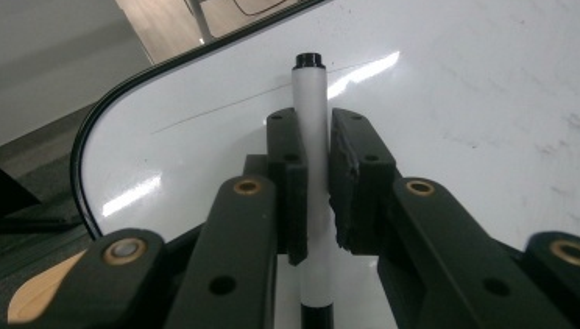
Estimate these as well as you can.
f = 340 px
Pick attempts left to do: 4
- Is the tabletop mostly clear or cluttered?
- mostly clear
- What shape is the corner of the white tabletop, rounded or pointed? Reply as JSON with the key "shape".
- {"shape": "rounded"}
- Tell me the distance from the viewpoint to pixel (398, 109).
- 0.125m.
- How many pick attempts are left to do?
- 4 attempts
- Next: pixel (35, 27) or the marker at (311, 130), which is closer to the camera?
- The marker at (311, 130).
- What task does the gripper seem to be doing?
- grasping a marker
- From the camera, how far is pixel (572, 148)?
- 0.142m.
